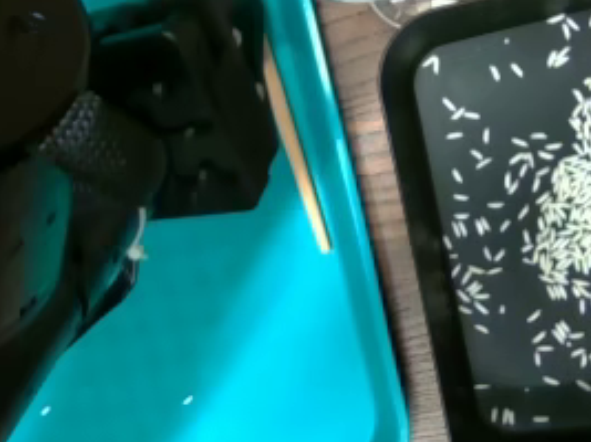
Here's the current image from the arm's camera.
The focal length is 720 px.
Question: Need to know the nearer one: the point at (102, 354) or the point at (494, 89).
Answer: the point at (494, 89)

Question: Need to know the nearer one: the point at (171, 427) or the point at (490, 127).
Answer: the point at (490, 127)

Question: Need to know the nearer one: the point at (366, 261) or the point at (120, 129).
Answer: the point at (120, 129)

